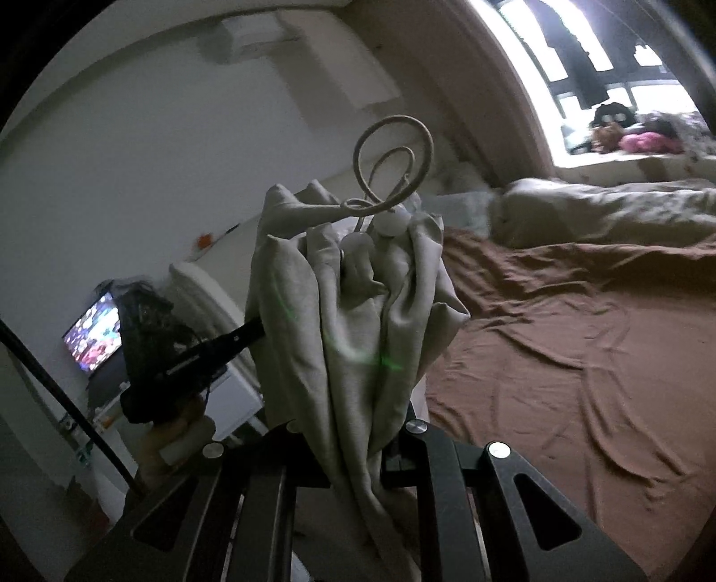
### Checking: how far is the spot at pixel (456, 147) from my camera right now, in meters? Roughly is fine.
The distance between the lens and the spot at pixel (456, 147) is 1.49 m.

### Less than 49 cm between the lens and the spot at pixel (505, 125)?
no

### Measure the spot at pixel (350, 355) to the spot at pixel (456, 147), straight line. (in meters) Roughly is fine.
The actual distance between the spot at pixel (350, 355) and the spot at pixel (456, 147) is close to 1.81 m.

